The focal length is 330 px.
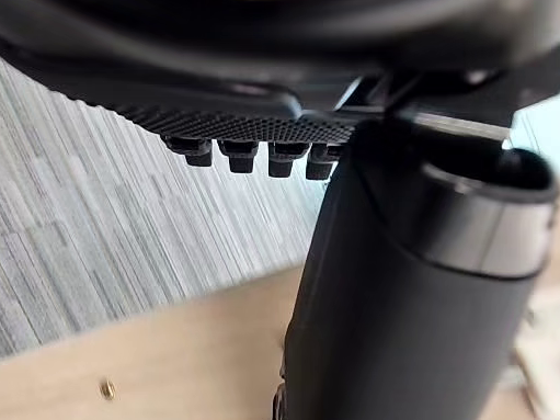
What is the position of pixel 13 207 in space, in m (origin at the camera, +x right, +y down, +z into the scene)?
(-0.634, -0.005, 0.750)

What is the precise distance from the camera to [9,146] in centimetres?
78.5

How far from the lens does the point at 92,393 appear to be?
0.428ft

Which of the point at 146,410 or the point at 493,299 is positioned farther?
the point at 146,410

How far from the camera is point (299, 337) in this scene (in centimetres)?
6.7

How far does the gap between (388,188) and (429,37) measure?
2.1 centimetres

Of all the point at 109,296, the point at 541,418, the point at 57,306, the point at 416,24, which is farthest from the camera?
the point at 109,296

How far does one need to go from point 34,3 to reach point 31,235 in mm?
926

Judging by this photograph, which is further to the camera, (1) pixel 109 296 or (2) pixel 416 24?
(1) pixel 109 296

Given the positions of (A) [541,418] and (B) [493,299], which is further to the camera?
(A) [541,418]

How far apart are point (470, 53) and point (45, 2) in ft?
0.181

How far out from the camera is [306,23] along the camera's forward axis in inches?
1.63

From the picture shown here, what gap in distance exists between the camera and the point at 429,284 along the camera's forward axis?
0.048m

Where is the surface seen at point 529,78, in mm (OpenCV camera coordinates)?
(37, -19, 49)

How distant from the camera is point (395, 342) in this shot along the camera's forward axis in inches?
2.05

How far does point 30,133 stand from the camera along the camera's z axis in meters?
0.846

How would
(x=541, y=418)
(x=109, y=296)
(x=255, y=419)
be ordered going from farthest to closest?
1. (x=109, y=296)
2. (x=541, y=418)
3. (x=255, y=419)

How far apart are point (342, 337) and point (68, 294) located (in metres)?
0.935

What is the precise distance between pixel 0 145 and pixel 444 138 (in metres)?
1.022

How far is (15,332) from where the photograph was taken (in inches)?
26.36

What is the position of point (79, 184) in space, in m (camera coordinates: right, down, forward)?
(-0.589, -0.074, 0.933)

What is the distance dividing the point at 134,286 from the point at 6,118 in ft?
1.846

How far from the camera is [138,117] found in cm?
7.4
